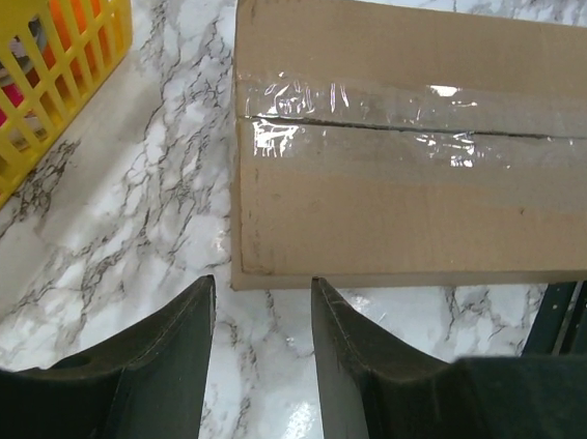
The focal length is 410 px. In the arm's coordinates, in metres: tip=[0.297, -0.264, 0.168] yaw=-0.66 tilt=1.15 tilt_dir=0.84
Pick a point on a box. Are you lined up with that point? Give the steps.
Box: pixel (423, 147)
Going straight down, the gripper lands at: (240, 317)
Offset right in the image: about 0.094 m
Offset up in the image: about 0.086 m
Image right, in the arm's axes = (cos(yaw), sin(yaw)) = (cos(-0.66), sin(-0.66)) = (0.790, -0.613)
Image up, in the arm's axes = (-sin(yaw), cos(yaw)) = (0.613, 0.790)
Move = offset right * image right + offset up * image up = 0.094 * (0.790, -0.613) + 0.086 * (0.613, 0.790) = (0.127, 0.010) m
Goal = tip + move = (0.297, -0.264) + (0.127, 0.010) = (0.424, -0.254) m
Length of the move = sqrt(0.127^2 + 0.010^2) = 0.127 m
Lined up (within 0.02 m)? 0.127 >= 0.02, so no
